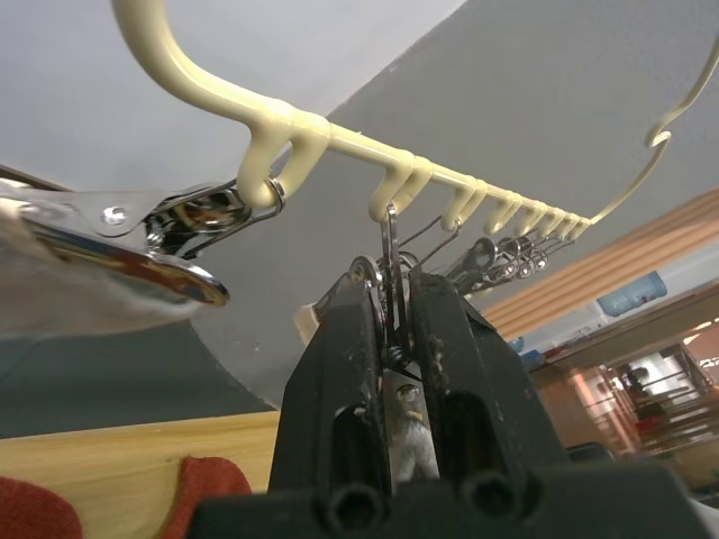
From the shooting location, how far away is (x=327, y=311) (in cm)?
8.9

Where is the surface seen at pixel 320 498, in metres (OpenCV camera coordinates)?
(-0.005, 0.029, 0.053)

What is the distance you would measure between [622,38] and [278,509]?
2.896 feet

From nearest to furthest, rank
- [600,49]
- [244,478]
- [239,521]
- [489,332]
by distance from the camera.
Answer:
[239,521]
[489,332]
[244,478]
[600,49]

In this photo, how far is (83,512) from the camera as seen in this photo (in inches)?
9.43

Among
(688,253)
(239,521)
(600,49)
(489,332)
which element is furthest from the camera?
(600,49)

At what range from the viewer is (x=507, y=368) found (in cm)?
6.9

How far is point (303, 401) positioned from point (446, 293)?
35 mm

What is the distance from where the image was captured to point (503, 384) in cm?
6.7

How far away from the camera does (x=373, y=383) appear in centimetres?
6.9

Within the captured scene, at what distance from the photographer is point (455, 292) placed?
0.09 metres

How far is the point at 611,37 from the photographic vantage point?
726 millimetres

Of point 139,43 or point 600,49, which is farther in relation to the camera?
point 600,49

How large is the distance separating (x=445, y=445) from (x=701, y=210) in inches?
22.94

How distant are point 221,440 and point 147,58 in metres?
0.34

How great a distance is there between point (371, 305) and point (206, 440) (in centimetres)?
30.4

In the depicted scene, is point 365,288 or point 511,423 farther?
point 365,288

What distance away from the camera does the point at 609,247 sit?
55.8 cm

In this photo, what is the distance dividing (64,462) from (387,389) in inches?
10.11

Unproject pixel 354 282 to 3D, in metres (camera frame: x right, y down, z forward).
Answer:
(-0.002, 0.004, 0.103)

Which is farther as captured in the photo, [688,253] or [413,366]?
[688,253]

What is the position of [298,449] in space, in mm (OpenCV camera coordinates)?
(-9, 27, 62)

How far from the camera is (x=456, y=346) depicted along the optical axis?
0.07 meters
